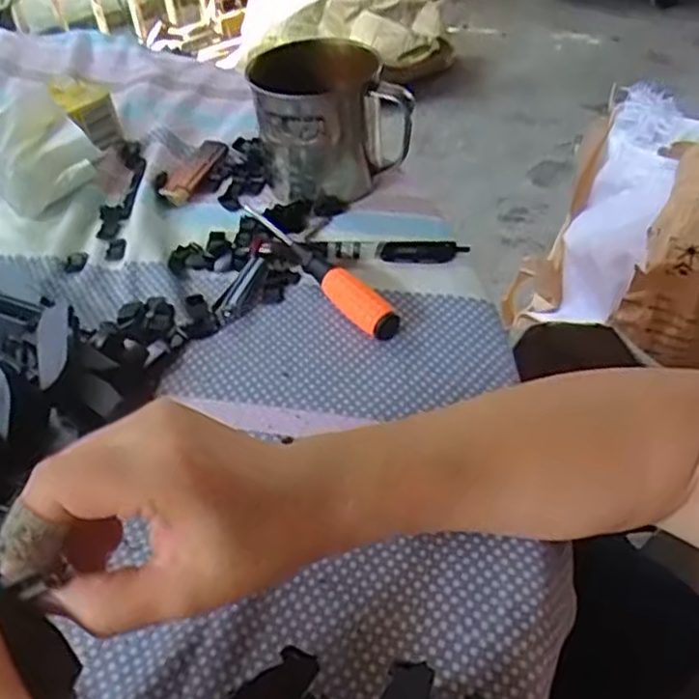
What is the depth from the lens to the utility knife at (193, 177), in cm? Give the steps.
Edge pixels: (219, 141), (169, 203)
Actual span parallel to the image plane: about 6.1 cm
Span in pixels = sqrt((219 - 169)^2 + (203 - 141)^2) = 80 px
Focal length: about 730 px
Distance from the camera = focal length * actual span / span in pixels = 730 * 6.1 / 80 = 55.7 cm
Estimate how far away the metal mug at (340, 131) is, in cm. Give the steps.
Edge pixels: (253, 103), (414, 103)
Actual span parallel to the image plane: about 11.4 cm
Span in pixels = 414 - 253 = 161 px
Distance from the camera = focal length * actual span / span in pixels = 730 * 11.4 / 161 = 51.7 cm
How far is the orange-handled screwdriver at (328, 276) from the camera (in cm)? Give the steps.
Edge pixels: (245, 204), (395, 335)
Actual span parallel to the image plane: about 12.6 cm
Span in pixels = sqrt((395 - 245)^2 + (335 - 204)^2) = 199 px
Distance from the camera = focal length * actual span / span in pixels = 730 * 12.6 / 199 = 46.2 cm
